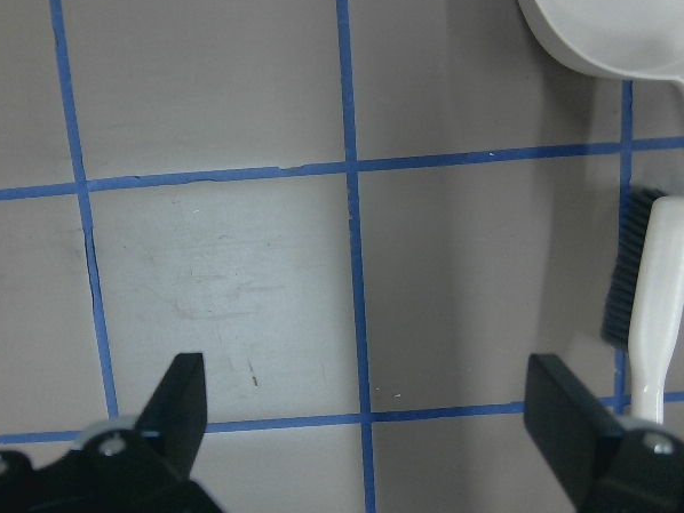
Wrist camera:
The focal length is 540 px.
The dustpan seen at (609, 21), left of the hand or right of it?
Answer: right
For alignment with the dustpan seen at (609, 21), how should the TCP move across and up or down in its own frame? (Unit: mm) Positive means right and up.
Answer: (214, 155)
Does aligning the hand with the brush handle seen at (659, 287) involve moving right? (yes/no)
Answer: yes
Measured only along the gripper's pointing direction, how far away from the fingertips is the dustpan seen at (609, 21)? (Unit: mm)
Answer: 326
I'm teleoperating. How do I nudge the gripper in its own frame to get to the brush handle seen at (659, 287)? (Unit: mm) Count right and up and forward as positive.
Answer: (246, -56, 265)
